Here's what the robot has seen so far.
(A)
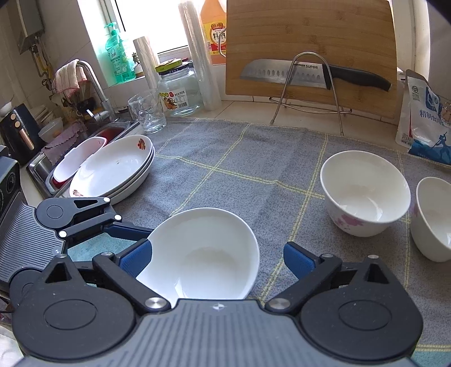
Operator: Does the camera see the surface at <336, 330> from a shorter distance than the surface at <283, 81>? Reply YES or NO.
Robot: YES
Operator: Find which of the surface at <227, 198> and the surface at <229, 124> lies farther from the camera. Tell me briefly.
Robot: Probably the surface at <229, 124>.
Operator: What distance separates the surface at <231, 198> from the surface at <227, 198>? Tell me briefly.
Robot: Just about 0.5 centimetres.
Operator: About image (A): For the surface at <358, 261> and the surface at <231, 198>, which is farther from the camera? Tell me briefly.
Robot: The surface at <231, 198>, it's more distant.
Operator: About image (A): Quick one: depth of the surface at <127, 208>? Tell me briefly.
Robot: About 30.6 centimetres.
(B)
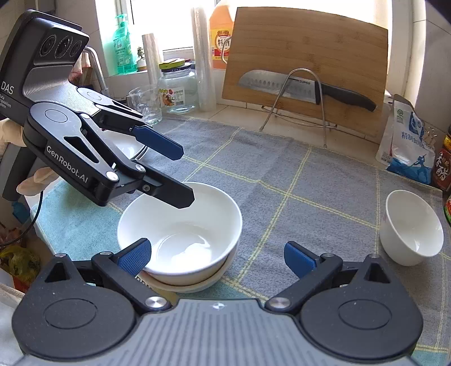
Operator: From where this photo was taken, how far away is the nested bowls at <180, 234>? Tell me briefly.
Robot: 19.8 centimetres, roughly.
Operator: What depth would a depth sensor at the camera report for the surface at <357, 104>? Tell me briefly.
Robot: The camera is 29.9 centimetres from the surface at <357, 104>.
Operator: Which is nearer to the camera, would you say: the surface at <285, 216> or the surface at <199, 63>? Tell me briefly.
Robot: Should be the surface at <285, 216>.
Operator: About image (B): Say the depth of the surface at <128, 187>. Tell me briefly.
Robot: Roughly 11.5 centimetres from the viewpoint.
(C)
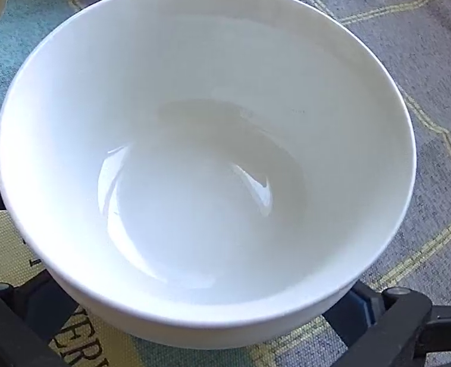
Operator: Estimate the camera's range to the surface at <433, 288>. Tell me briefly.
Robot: It's about 18.8 centimetres away.
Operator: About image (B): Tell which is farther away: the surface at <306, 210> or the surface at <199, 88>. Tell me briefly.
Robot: The farther one is the surface at <199, 88>.
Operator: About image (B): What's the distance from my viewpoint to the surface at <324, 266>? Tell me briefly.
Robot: I'd estimate 7.6 centimetres.
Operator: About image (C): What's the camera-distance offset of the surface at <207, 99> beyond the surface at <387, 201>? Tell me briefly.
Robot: By about 4.3 centimetres.
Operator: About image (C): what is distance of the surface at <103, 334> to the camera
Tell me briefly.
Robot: Approximately 16.3 centimetres.
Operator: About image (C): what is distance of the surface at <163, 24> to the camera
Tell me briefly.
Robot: Looks like 12.9 centimetres.
